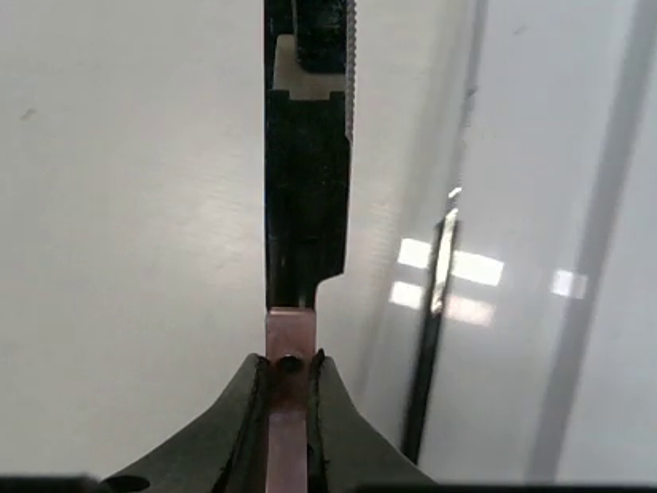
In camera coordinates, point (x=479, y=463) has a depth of 0.265 meters.
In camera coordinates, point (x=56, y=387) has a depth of 0.278 meters.
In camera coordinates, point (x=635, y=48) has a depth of 0.280 meters.
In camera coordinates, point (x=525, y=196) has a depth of 0.276 meters.
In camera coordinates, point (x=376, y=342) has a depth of 0.273 meters.
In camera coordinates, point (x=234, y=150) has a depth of 0.285 meters.
